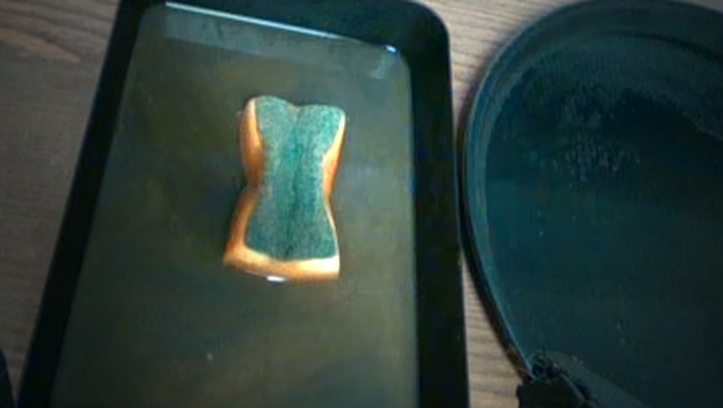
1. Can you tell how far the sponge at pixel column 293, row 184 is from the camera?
327 mm
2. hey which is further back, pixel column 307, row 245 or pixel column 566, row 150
pixel column 566, row 150
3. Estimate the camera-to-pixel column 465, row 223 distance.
376 mm
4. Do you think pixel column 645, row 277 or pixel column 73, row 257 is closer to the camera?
pixel column 73, row 257
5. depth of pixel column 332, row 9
390 mm
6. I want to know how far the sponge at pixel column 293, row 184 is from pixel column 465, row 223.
104 mm
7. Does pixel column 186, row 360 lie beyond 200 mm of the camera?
yes
